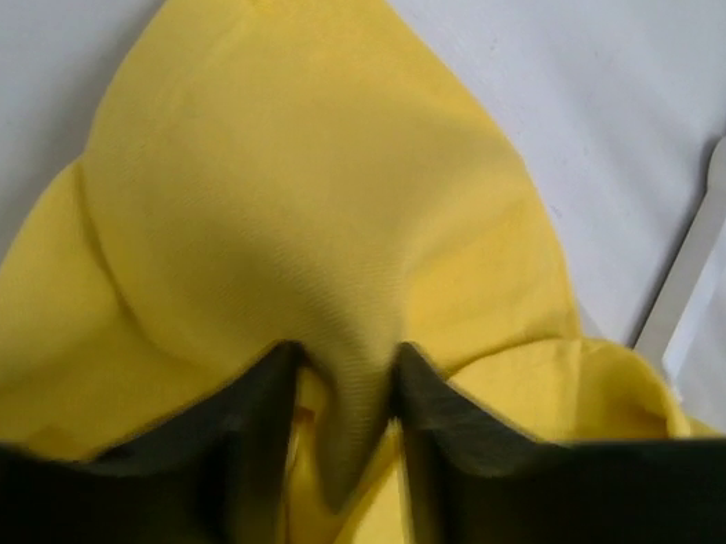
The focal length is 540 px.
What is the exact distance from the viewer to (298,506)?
7.53 inches

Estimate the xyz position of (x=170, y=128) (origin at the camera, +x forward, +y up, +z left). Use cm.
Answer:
(16.3, 4.3, 5.8)

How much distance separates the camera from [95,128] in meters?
0.163

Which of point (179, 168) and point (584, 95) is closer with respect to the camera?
point (179, 168)

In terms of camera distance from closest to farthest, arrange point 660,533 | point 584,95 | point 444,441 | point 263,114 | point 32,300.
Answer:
point 660,533, point 444,441, point 32,300, point 263,114, point 584,95

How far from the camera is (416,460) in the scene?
0.101 meters

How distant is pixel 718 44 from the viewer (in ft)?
1.299

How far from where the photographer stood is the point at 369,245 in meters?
0.143

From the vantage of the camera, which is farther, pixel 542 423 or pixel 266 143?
pixel 542 423

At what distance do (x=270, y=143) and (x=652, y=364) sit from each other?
11.04 inches

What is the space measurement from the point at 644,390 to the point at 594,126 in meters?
0.156

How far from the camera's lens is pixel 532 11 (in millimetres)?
293

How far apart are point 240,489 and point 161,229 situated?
0.091m

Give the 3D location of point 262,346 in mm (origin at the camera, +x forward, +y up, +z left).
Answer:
(145, -20, 27)

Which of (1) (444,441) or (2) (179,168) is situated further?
(2) (179,168)

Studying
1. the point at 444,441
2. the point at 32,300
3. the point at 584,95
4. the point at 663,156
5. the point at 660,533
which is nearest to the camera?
the point at 660,533

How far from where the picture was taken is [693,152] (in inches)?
15.03

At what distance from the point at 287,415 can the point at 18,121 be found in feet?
0.422

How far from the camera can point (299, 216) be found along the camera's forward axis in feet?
0.486

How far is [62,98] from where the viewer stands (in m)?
0.178

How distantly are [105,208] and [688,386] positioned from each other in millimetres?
400

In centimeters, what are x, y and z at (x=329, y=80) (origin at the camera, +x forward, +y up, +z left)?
(20.1, 7.0, 1.2)

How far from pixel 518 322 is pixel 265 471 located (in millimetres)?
197
